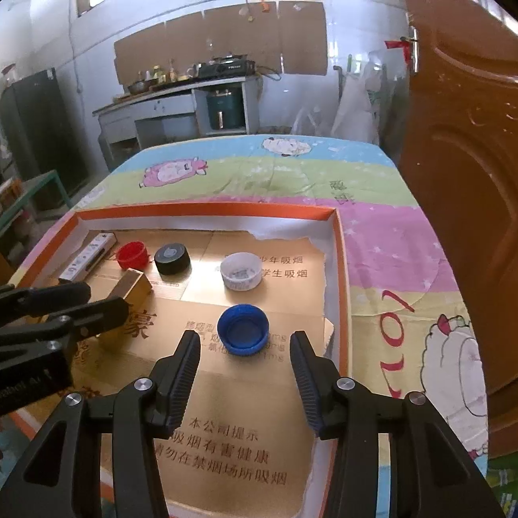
Which one, the red cap at 132,254 or the blue cap at 243,324, is not the leftmost of the two?
Answer: The blue cap
Suppose a robot must pull the red cap at 132,254, not push it, so it ends up further off-centre in the image. Which side of the red cap at 132,254 should the gripper hold, right or left?
Answer: Left
